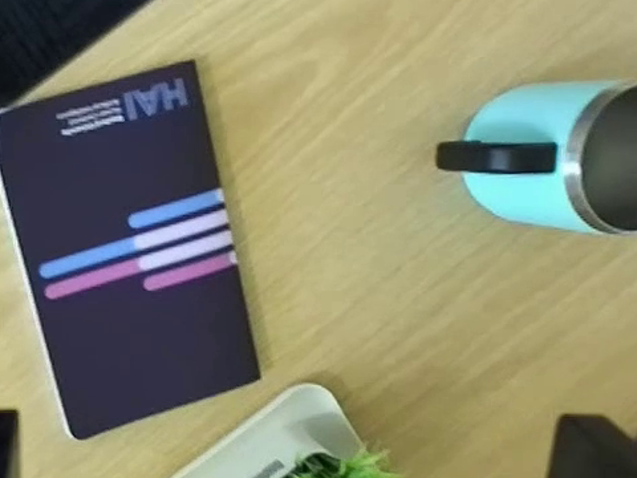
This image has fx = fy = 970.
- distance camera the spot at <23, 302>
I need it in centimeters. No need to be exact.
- 58 cm
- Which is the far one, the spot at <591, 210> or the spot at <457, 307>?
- the spot at <457, 307>
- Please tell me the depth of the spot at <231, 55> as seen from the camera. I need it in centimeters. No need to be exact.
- 62 cm
